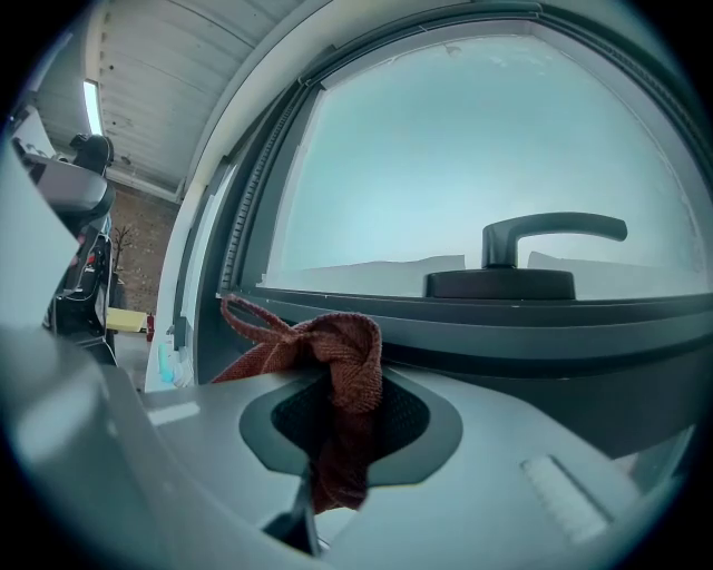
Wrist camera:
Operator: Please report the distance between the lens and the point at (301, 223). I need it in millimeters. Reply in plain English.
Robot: The depth is 302 millimetres.
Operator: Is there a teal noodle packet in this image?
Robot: No.
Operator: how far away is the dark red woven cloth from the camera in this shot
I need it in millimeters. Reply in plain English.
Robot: 81 millimetres.
